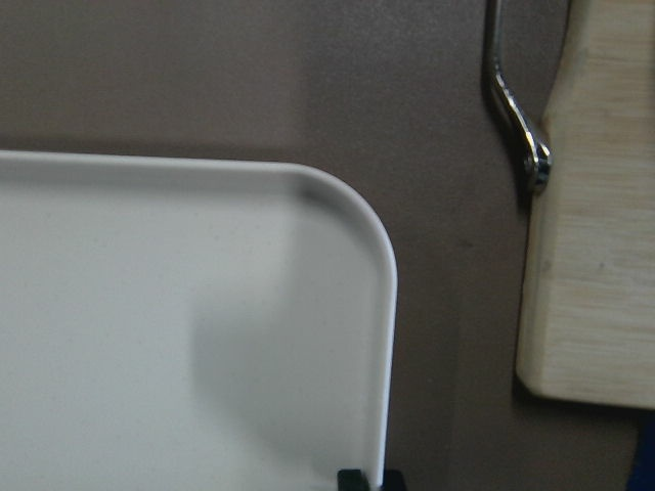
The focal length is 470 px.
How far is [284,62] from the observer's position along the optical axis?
5.94 inches

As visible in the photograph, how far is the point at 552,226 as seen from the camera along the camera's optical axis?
0.430ft

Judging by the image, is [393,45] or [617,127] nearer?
[617,127]

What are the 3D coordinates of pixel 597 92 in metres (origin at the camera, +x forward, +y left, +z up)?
(0.126, -0.072, 0.041)

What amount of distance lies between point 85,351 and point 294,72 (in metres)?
0.116

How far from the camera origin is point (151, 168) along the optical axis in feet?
0.495

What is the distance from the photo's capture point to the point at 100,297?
158 millimetres

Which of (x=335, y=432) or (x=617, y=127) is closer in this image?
(x=617, y=127)

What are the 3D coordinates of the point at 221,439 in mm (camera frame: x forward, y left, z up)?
(157, 35, -65)

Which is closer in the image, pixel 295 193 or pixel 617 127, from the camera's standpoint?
pixel 617 127

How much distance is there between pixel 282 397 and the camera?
0.507ft

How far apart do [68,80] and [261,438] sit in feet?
0.447

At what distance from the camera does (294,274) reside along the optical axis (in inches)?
6.00

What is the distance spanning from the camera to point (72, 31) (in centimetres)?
15.8

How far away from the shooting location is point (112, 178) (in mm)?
155

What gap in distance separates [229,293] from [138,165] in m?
0.050

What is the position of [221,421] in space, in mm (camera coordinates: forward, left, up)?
(156, 35, -59)

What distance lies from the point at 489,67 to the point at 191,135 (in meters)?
0.096

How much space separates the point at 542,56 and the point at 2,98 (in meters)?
0.178

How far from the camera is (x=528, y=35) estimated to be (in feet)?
0.464

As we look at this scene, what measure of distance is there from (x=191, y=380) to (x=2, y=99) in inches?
4.58
